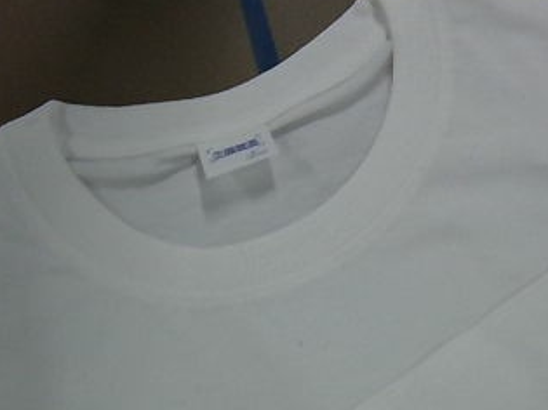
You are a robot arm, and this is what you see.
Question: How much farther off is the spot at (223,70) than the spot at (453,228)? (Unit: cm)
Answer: My estimate is 5.5 cm.

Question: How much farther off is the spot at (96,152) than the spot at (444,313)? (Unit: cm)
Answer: My estimate is 6.0 cm.

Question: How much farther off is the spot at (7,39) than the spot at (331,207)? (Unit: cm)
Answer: My estimate is 7.0 cm.

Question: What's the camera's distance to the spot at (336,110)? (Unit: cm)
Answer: 34.9 cm.

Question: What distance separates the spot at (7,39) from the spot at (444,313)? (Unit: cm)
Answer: The distance is about 24.3 cm.

